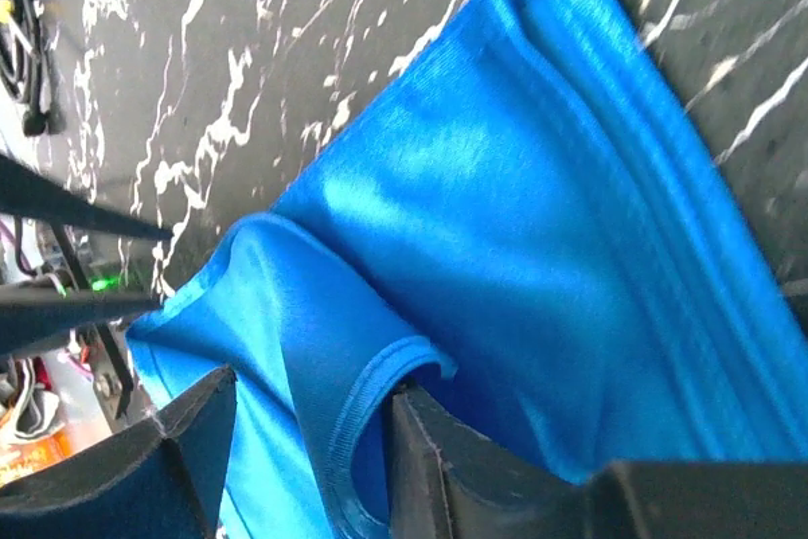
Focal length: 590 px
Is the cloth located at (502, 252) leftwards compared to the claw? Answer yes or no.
no
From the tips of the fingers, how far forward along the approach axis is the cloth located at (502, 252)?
The cloth located at (502, 252) is 0.7 inches ahead.
